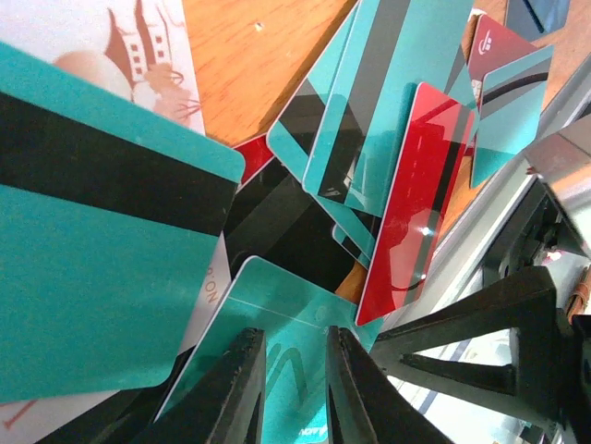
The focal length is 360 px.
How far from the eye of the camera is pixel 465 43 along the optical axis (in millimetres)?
135

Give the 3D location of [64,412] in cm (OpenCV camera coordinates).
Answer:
(-4.3, 3.6, 6.7)

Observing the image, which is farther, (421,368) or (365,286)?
(421,368)

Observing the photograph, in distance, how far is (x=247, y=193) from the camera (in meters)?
0.08

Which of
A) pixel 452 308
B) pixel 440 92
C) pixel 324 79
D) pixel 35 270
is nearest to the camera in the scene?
pixel 35 270

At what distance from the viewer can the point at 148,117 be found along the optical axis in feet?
0.21

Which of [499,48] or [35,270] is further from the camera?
[499,48]

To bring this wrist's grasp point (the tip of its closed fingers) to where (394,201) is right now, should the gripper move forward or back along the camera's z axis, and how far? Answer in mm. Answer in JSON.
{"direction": "forward", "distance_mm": 30}

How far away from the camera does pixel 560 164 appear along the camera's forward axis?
7.9cm

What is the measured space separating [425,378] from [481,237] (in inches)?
3.67

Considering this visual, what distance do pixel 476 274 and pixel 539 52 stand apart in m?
0.12

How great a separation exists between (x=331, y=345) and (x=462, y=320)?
0.270 ft

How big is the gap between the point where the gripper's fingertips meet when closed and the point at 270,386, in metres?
0.02

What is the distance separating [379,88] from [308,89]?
27 millimetres

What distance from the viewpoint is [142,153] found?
64 mm

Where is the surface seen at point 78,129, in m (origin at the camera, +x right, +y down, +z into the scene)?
(-0.034, -0.014, 0.056)

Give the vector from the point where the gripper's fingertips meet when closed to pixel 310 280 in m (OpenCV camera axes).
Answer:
(0.005, -0.016, 0.012)

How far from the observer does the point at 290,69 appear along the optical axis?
8.3 cm

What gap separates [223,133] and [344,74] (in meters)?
0.04

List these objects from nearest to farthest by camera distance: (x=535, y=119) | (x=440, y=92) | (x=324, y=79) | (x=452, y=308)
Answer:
(x=324, y=79), (x=440, y=92), (x=452, y=308), (x=535, y=119)

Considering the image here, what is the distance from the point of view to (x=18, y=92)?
50 millimetres

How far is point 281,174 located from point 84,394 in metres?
0.06

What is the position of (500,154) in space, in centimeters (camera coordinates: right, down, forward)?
(10.9, -3.4, 18.8)

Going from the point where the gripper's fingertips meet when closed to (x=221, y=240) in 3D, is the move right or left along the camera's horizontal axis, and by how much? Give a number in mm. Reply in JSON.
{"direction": "left", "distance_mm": 17}

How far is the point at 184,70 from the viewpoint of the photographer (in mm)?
66

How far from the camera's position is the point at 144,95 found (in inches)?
2.46
